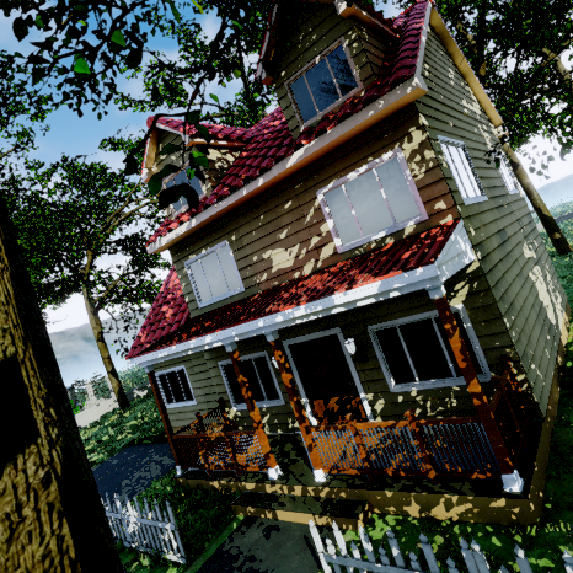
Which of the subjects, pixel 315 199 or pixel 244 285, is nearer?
pixel 315 199

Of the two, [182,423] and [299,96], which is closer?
[299,96]

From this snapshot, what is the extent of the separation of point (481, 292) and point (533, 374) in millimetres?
1694

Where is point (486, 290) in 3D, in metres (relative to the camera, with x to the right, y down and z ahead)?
(3.37, 0.04, 6.62)

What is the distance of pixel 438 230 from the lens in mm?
6414

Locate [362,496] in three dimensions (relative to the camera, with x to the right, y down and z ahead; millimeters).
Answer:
(1225, 3320, 6692)

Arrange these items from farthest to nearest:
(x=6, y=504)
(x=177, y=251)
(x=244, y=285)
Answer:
1. (x=177, y=251)
2. (x=244, y=285)
3. (x=6, y=504)

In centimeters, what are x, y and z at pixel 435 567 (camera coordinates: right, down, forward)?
(148, 274, 418)

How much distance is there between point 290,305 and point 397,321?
2373mm

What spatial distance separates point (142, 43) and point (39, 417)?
4.81 meters

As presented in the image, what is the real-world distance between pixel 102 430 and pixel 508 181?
21.1 metres

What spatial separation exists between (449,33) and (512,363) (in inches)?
350

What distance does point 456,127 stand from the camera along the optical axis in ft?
27.8

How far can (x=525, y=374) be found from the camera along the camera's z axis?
6.59 meters

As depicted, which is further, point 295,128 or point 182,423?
point 182,423

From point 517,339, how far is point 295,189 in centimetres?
510

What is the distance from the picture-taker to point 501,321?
6.60 m

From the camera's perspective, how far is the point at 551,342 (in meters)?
8.77

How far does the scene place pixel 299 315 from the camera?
658 cm

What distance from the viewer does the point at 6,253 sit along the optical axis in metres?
2.45

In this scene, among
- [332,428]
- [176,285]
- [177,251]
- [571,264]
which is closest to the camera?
[332,428]

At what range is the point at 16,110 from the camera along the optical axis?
19485 mm

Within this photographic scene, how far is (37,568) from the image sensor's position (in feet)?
6.68
